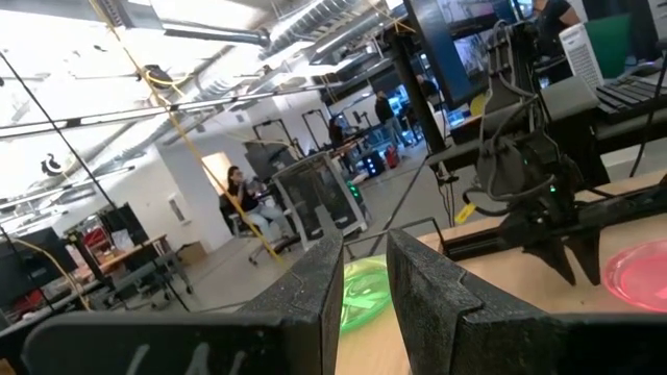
side shift to align with the green plate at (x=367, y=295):
right: 1.1 inches
remaining end effector advance to the green plate:
9.8 inches
Camera frame vertical offset sign from the gripper's centerline for the green plate:
down
